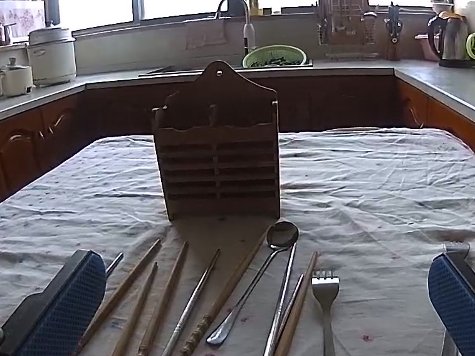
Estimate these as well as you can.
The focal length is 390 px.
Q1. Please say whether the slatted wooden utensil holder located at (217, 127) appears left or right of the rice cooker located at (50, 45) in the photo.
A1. right

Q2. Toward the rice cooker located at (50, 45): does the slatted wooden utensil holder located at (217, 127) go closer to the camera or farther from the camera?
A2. farther

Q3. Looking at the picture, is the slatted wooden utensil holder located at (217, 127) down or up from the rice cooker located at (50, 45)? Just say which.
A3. down

